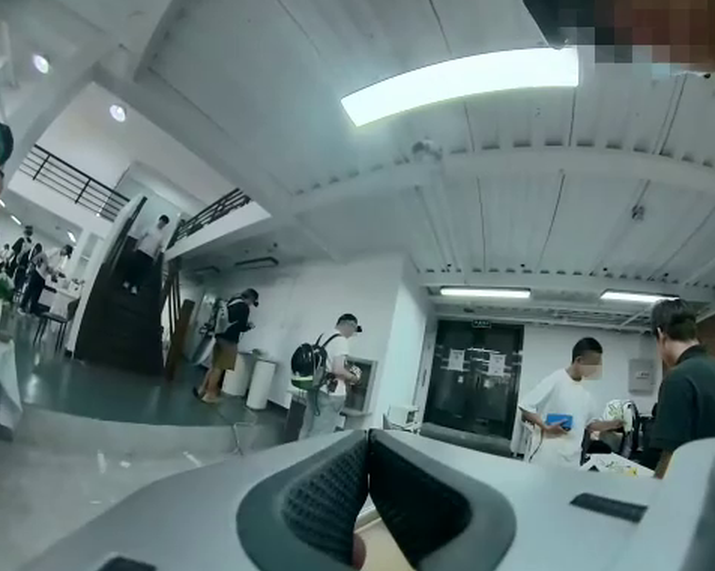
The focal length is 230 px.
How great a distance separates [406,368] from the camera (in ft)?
10.799

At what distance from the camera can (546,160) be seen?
136.7 cm

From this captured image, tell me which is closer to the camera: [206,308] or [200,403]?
[200,403]

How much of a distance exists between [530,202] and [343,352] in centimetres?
238.8

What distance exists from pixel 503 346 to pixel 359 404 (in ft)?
12.318

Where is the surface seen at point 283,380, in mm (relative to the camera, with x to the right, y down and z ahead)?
(-1199, 1491, 3314)

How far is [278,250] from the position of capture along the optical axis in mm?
4215

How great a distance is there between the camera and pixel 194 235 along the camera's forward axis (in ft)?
14.959

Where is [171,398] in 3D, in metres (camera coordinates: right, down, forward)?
(-2.301, 1.303, 2.127)

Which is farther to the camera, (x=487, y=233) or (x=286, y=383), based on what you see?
(x=286, y=383)

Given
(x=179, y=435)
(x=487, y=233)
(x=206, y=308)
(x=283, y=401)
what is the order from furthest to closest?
(x=206, y=308) → (x=283, y=401) → (x=487, y=233) → (x=179, y=435)

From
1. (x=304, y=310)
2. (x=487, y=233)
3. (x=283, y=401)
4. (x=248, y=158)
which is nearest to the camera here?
(x=248, y=158)

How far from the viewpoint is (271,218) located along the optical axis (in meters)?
2.806

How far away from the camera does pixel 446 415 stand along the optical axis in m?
4.325

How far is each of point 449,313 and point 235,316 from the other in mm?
4191

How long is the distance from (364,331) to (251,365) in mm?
2076

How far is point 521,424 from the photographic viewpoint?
132.14 inches

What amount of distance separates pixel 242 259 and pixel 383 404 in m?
4.253

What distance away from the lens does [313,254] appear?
409.0 cm

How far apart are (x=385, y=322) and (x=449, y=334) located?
290.5 cm

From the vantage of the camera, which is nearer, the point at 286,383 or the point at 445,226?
the point at 445,226

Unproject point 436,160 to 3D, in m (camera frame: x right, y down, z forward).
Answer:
(0.516, -0.855, 1.413)

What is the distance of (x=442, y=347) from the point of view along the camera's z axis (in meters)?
5.014
